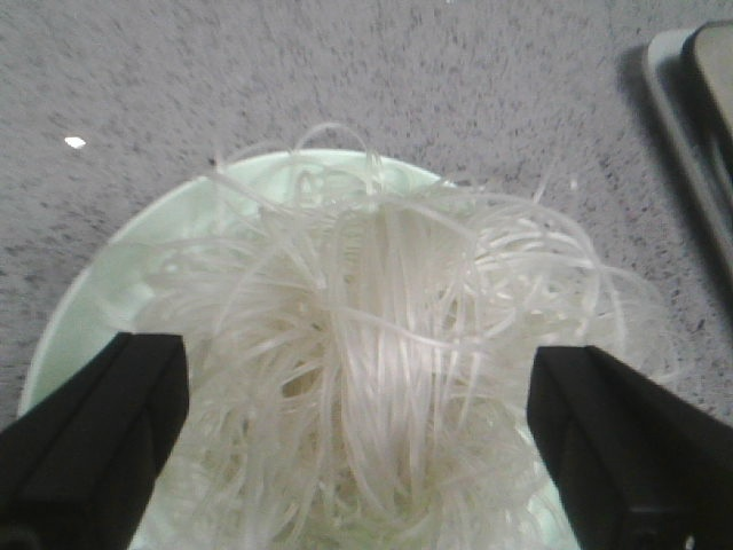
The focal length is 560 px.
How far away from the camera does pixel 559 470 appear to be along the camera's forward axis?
9.3 cm

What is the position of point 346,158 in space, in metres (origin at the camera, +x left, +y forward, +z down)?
(0.008, 0.201, -0.033)

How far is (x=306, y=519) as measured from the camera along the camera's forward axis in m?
0.144

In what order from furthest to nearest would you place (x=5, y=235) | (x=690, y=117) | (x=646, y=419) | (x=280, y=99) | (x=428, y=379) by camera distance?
(x=690, y=117) > (x=280, y=99) > (x=5, y=235) > (x=428, y=379) > (x=646, y=419)

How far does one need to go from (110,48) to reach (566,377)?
20.6 cm

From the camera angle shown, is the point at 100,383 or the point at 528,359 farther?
the point at 528,359

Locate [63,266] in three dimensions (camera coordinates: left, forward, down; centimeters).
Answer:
(10.1, 18.8, 0.6)

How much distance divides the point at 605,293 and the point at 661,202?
6.6 cm

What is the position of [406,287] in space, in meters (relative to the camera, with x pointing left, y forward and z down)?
(-0.011, 0.155, 0.010)

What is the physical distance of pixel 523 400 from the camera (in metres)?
0.156

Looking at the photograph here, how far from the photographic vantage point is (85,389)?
0.288 ft

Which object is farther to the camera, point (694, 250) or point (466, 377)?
point (694, 250)

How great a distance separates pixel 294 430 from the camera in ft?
0.480

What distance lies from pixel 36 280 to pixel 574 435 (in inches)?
6.79

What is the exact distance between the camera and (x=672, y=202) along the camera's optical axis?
0.257 m

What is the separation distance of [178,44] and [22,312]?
116 mm

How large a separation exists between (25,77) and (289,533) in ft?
0.598

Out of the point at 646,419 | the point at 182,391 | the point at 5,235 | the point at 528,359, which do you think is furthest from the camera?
the point at 5,235

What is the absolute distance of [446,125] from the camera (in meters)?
0.240

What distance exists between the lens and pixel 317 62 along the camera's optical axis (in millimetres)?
236

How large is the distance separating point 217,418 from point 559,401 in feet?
0.315

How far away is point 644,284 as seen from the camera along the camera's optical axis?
0.779 feet

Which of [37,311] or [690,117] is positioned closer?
[37,311]
